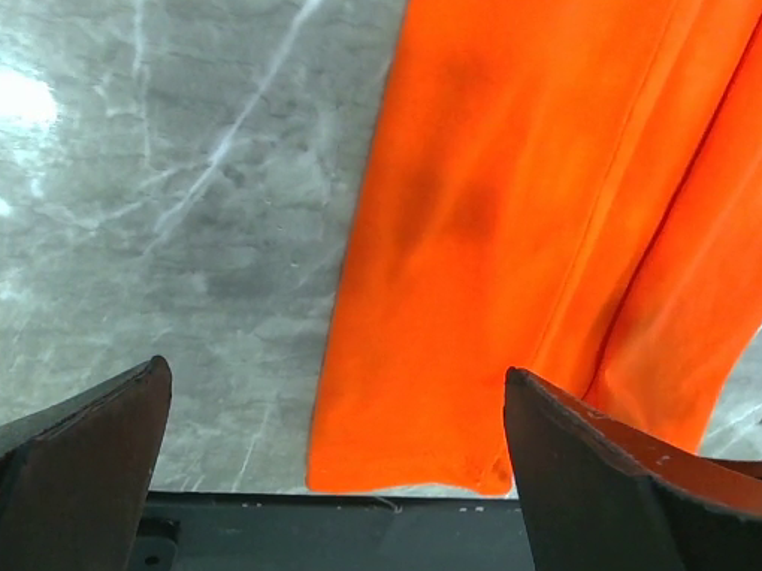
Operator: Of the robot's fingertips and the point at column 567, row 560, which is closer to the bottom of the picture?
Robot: the point at column 567, row 560
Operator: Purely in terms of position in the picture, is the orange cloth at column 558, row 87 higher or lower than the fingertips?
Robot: higher
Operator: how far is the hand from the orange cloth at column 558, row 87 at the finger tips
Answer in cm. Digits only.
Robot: 13.2
